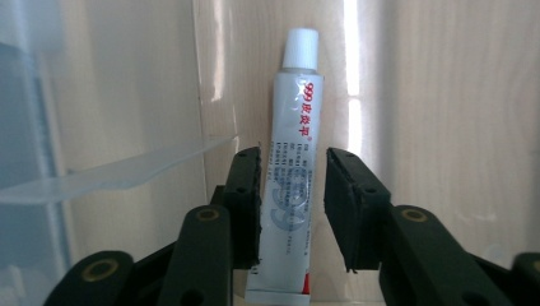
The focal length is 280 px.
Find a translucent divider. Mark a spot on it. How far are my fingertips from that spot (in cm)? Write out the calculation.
Where the fingertips would meet: pixel (291, 169), depth ~ 11.2 cm
Translucent divider: pixel (127, 172), depth ~ 14.5 cm
Forward = object depth - fingertip depth = 14.5 - 11.2 = 3.3 cm
Right of the fingertips ~ -8.3 cm
Down from the fingertips ~ 0.4 cm
Straight-line distance = sqrt(forward**2 + right**2 + down**2) = sqrt(3.3**2 + (-8.3)**2 + 0.4**2) = 8.9 cm
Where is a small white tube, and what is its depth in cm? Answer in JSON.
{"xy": [293, 153], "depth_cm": 9.5}
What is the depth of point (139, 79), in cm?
13.8
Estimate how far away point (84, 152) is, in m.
0.15
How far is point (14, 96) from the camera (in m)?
0.14
